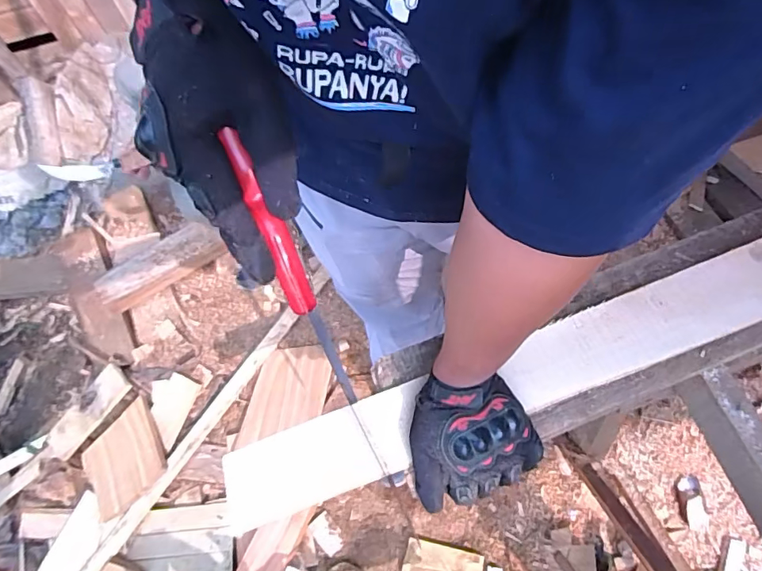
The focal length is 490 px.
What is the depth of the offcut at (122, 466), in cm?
123.3
